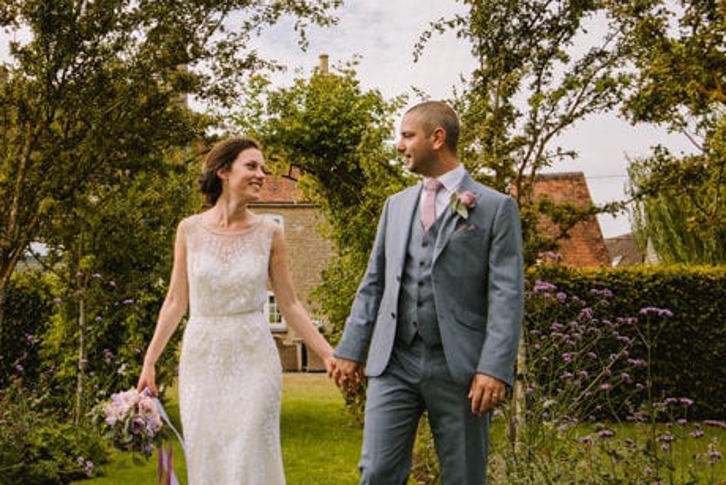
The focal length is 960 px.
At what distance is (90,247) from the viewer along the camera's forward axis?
440 inches

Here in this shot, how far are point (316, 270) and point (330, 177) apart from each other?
1732cm

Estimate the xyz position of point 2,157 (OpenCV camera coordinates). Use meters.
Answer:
(-3.03, -0.70, 7.71)

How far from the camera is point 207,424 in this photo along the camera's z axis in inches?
195

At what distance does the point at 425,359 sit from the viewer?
4713 mm

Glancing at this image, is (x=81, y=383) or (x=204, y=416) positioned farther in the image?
(x=81, y=383)

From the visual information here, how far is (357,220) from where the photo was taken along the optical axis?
42.1 ft

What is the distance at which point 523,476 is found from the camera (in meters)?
6.80

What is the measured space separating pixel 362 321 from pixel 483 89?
3531 mm

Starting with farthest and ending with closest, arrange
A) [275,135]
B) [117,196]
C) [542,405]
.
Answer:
[275,135]
[117,196]
[542,405]

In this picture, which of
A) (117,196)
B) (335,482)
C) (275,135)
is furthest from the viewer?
(275,135)

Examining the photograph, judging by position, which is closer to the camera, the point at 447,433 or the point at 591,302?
the point at 447,433

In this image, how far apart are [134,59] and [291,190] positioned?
75.2ft

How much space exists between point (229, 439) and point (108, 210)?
22.0ft

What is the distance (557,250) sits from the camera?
27.6ft

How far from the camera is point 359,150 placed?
12491 mm

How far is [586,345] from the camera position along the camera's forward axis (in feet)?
30.1

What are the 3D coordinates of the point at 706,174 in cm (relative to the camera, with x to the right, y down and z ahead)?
(168, -35, 505)

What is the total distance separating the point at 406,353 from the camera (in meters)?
4.76

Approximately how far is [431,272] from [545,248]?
3640 mm

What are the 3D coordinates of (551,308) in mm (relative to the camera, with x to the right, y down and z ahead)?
(1883, 647, 10283)

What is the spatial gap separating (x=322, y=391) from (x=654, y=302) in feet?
24.9
